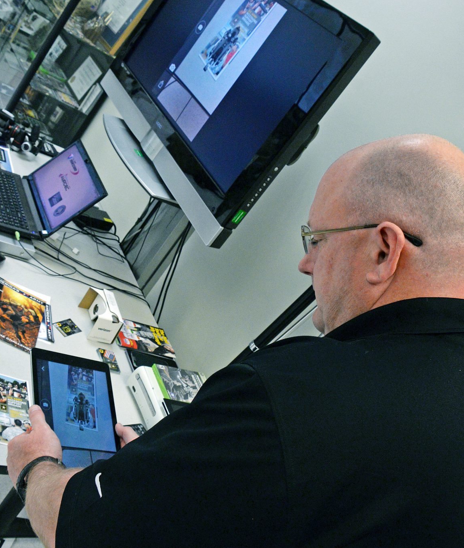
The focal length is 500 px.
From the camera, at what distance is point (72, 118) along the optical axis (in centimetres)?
294

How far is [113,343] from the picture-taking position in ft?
5.09

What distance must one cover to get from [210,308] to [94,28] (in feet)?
5.35

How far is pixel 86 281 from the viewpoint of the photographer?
1738 mm

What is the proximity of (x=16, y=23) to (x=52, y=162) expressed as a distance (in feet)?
3.95

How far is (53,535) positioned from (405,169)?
83 centimetres

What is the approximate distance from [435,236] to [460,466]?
0.33 m

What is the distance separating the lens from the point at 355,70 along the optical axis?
4.20 feet

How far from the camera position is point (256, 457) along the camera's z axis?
620 mm

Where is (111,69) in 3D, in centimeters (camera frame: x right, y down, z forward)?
(-52, -88, 216)

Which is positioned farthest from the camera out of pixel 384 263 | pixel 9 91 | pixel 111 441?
pixel 9 91

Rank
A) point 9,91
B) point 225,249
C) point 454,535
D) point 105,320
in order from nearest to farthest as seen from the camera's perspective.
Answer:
point 454,535, point 105,320, point 225,249, point 9,91

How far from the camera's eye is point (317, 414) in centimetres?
63

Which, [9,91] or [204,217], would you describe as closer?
[204,217]

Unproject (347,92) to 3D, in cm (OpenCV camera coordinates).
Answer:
(40, -63, 175)

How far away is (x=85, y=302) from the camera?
61.0 inches

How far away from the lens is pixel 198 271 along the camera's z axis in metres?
2.23

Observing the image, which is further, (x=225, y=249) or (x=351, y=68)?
(x=225, y=249)

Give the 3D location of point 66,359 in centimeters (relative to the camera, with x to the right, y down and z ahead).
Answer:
(-40, 21, 124)

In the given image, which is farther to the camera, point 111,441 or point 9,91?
point 9,91

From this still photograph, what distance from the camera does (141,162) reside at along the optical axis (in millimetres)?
1859

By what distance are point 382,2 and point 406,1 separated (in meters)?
0.09

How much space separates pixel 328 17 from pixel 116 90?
1078 mm
